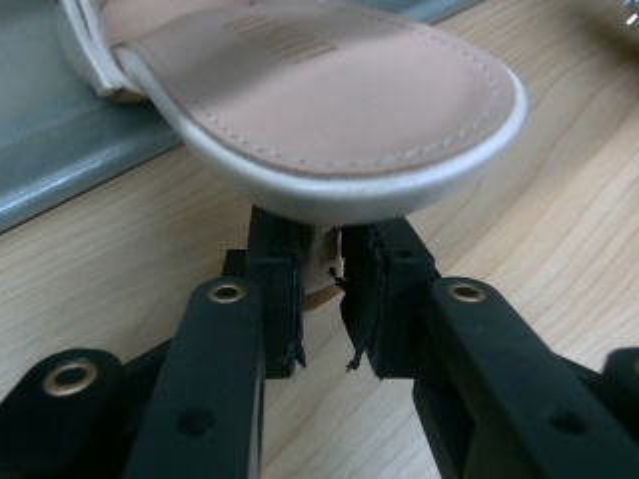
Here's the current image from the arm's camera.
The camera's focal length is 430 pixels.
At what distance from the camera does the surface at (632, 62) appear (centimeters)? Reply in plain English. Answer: The distance between the lens and the surface at (632, 62) is 20.6 cm.
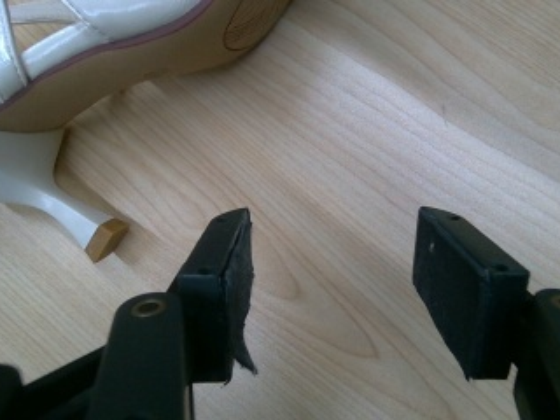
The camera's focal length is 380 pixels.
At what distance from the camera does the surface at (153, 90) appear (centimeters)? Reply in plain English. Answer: The distance between the lens and the surface at (153, 90) is 17.8 cm.
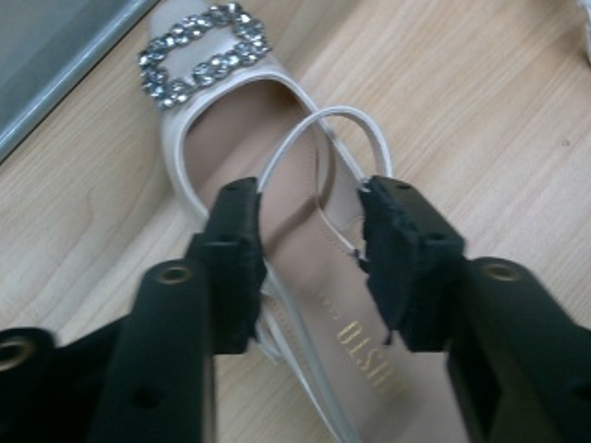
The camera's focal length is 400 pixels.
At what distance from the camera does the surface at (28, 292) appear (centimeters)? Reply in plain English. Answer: The distance between the lens and the surface at (28, 292) is 20.0 cm.
